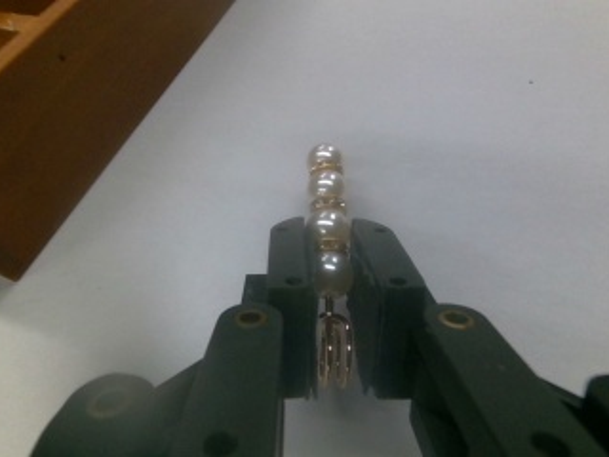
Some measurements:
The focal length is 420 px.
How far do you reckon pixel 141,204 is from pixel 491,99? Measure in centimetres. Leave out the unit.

13

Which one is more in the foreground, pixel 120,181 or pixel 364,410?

pixel 364,410

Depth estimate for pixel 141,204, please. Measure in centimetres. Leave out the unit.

14

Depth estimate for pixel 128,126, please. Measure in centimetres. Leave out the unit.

16

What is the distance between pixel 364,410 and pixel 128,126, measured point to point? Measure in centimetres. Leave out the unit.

13

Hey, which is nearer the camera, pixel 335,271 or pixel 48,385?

pixel 335,271

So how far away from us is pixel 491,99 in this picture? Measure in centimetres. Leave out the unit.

16

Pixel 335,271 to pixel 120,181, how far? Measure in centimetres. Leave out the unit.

10

